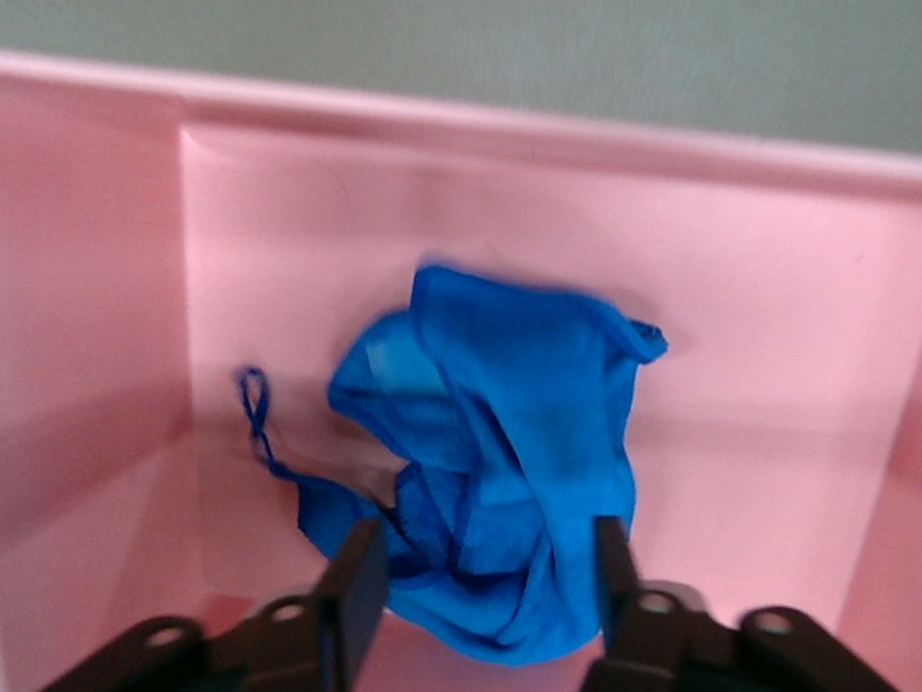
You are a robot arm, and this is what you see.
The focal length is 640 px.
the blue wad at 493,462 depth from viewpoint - 0.24 m.
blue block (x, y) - Not visible.
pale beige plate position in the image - No pale beige plate in view.
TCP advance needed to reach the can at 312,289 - Not found.
